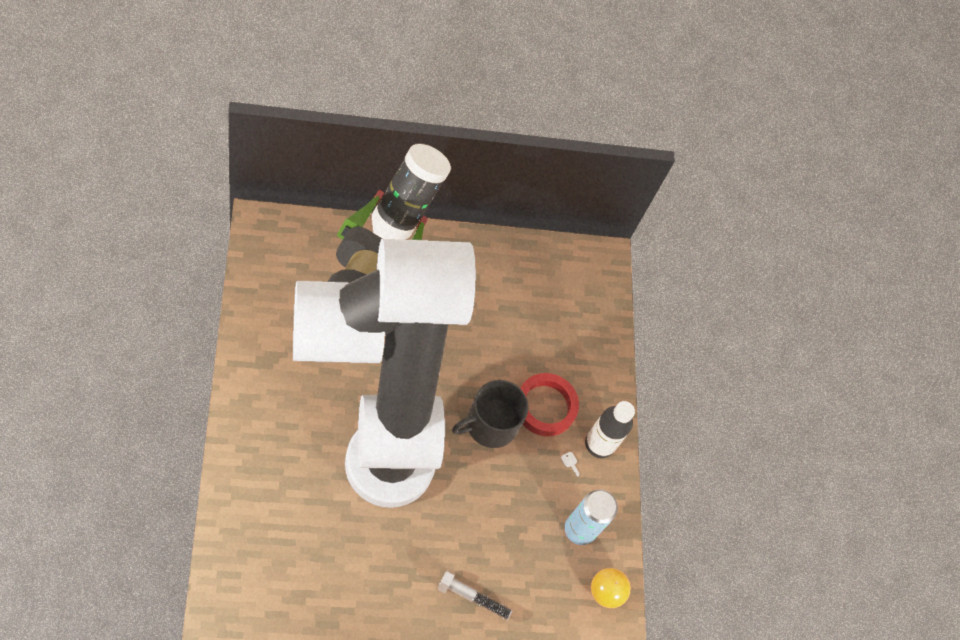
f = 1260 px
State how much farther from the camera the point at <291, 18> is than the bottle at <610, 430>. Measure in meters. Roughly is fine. 1.4 metres
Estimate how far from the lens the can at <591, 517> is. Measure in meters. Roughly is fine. 1.9 metres
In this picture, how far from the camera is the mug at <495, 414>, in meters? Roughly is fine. 2.1 metres
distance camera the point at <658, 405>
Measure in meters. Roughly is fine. 3.1 metres
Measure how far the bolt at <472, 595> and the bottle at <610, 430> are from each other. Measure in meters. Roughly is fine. 0.3 metres
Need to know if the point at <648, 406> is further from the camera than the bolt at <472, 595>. Yes
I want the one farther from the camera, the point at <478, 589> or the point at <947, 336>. The point at <947, 336>
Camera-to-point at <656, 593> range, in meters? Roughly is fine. 2.9 metres
